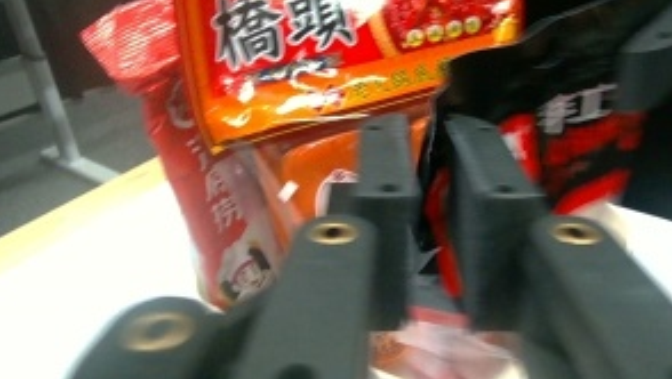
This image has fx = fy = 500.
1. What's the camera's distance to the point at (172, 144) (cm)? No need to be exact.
24cm.
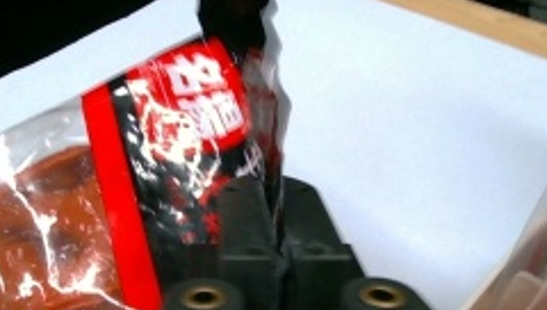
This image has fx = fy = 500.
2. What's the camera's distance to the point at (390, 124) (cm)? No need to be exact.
38cm.
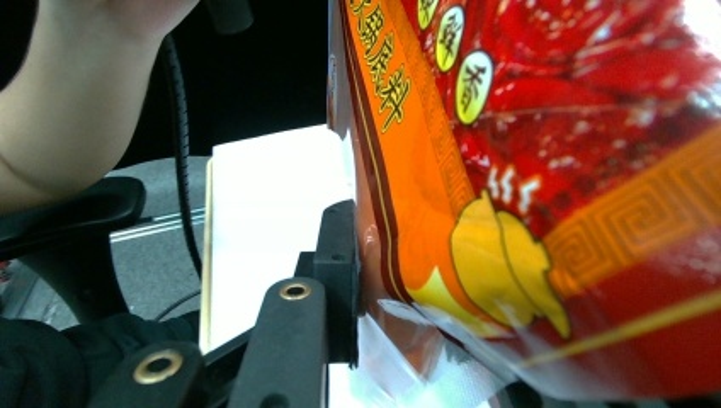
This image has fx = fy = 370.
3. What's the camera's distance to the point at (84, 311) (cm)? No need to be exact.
50cm.
